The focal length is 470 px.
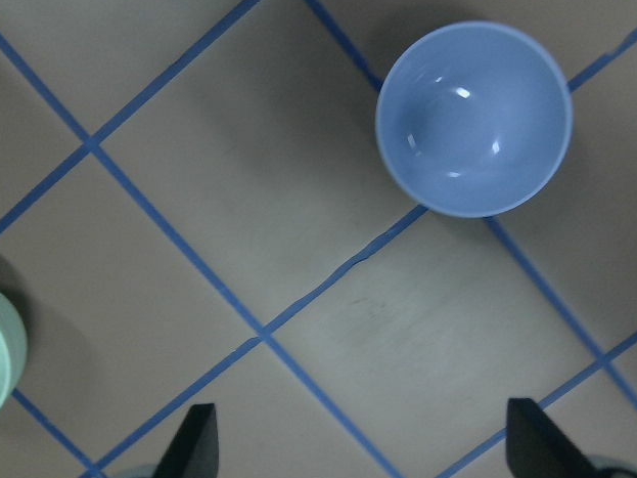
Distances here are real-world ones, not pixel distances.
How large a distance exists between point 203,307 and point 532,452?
373 millimetres

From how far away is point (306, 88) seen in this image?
0.430m

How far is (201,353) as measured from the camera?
1.531 ft

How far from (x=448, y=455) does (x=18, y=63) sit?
556 millimetres

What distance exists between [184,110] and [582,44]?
0.363 m

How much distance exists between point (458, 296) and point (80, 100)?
0.396 metres

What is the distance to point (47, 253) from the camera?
45.2 cm

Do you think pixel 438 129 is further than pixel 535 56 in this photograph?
Yes

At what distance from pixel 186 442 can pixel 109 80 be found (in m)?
0.394

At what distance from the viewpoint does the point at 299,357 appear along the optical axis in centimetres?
46.9

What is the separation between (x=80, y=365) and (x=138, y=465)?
0.119 meters

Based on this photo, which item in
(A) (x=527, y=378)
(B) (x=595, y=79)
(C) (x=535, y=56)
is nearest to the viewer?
(C) (x=535, y=56)

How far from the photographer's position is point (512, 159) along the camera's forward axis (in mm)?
415

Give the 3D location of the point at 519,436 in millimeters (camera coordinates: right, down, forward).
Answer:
(57, 56, 134)

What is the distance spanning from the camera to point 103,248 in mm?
450

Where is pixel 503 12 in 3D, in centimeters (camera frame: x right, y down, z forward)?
(16.5, -20.1, 42.2)

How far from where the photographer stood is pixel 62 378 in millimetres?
472

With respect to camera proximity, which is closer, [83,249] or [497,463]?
[83,249]

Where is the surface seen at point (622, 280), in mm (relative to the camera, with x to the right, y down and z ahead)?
(294, 41, 456)

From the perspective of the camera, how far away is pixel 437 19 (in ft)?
1.386

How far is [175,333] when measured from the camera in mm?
464

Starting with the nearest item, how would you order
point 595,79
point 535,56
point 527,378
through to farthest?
1. point 535,56
2. point 595,79
3. point 527,378

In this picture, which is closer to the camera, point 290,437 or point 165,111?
point 165,111
